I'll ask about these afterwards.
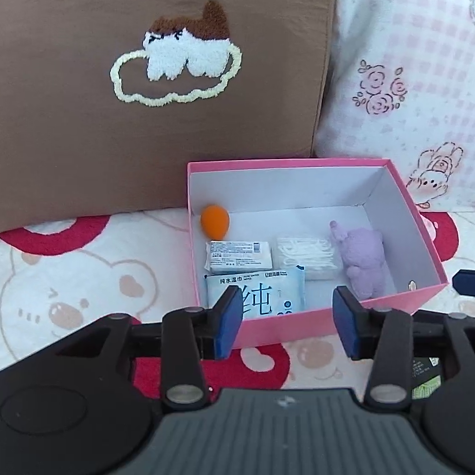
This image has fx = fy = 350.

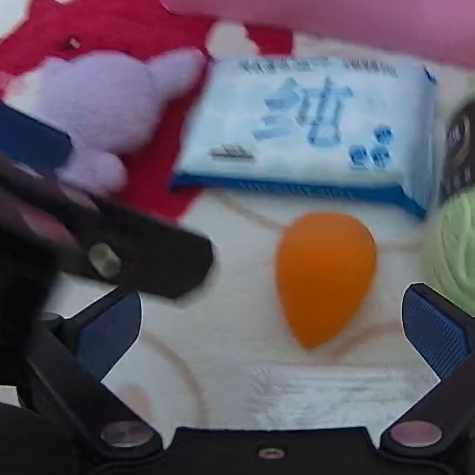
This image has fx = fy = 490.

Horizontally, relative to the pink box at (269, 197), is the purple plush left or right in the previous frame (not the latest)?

right

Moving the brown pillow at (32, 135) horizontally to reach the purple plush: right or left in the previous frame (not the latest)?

right

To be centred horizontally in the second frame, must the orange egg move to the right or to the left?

left

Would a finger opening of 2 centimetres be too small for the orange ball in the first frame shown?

yes

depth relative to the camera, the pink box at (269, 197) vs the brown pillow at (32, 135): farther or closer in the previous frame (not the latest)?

farther

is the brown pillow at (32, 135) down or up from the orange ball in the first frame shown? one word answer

up

